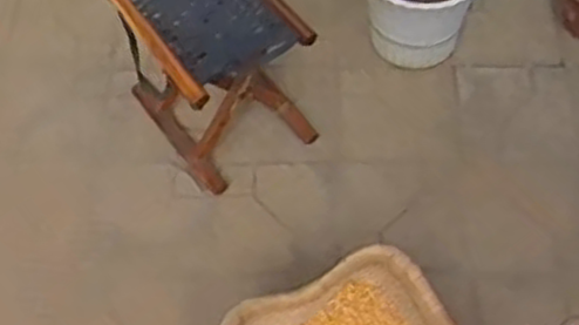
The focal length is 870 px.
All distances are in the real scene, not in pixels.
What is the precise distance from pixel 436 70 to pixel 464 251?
1.541ft

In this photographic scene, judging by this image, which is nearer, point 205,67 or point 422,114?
point 205,67

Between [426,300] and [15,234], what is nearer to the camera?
[426,300]

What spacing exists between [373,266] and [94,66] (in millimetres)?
823

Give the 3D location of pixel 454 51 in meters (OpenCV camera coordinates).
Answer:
(0.350, -0.236, 1.842)

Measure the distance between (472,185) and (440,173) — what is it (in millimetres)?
70

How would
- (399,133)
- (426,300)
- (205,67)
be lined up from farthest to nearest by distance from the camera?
(399,133) → (205,67) → (426,300)

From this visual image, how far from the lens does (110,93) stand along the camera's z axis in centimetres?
193.1

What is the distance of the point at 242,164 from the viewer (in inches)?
69.23

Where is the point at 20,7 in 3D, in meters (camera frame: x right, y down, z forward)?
(-0.622, -0.357, 2.004)

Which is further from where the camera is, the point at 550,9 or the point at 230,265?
the point at 550,9

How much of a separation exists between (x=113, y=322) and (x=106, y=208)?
22.3cm

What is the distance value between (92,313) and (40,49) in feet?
2.025

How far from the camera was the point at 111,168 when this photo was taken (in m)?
1.742

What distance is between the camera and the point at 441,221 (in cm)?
162.3

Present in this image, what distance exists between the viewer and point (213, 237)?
1.689 meters

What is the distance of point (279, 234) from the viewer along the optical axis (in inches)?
66.77

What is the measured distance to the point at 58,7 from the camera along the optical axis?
2001 millimetres

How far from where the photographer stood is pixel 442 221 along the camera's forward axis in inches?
63.81

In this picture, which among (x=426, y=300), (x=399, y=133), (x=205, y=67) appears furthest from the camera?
(x=399, y=133)

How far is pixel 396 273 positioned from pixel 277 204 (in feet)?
1.060

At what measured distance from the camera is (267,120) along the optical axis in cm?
181.5

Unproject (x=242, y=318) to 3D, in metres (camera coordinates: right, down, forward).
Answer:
(-0.078, 0.257, 1.448)
